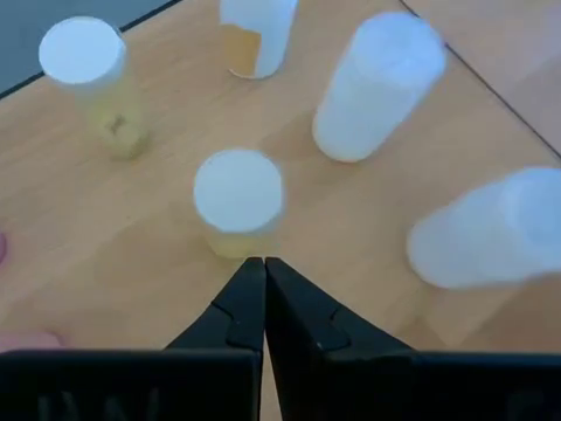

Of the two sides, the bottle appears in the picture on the right.
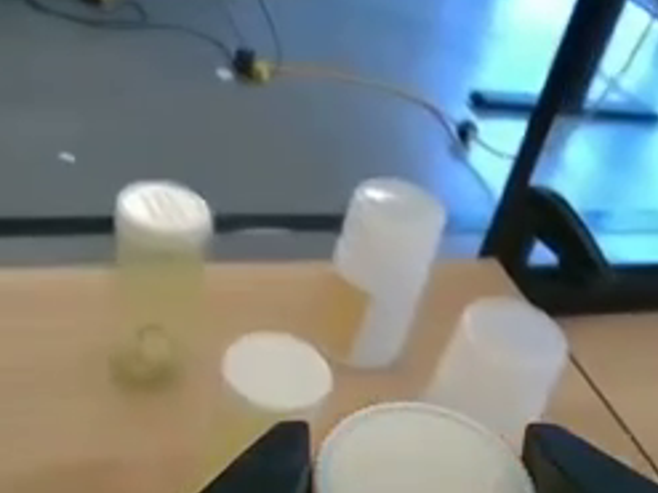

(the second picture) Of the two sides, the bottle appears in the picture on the left.
